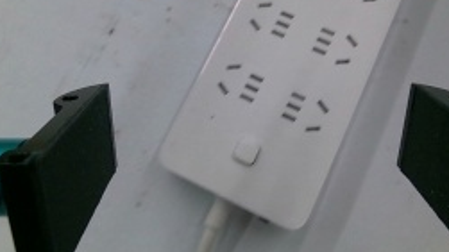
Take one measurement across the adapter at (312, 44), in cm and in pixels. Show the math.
Actual span ≈ 8.4 cm
Edge pixels: (237, 6), (370, 73)
Span in the image = √((370 - 237)² + (73 - 6)²) = 149 px
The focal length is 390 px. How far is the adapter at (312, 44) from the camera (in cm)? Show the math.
Distance = focal length · actual span / span in the image = 390 · 8.4 / 149 = 22.0 cm
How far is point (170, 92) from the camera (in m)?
0.249
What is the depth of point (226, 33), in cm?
22.5
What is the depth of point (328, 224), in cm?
22.3
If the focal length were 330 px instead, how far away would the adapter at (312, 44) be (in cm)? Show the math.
Distance = focal length · actual span / span in the image = 330 · 8.4 / 149 = 18.6 cm
